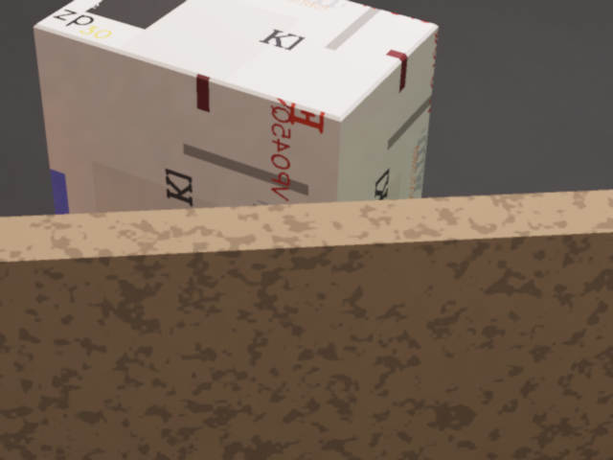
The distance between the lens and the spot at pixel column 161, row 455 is 21 cm.
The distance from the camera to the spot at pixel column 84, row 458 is 21 cm.
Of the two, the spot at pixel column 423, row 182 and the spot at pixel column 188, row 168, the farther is the spot at pixel column 423, row 182.
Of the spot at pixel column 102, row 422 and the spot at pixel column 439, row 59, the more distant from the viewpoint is the spot at pixel column 439, row 59.
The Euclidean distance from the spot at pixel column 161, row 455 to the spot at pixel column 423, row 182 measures 40 cm.
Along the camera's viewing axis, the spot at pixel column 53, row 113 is 35 cm out.
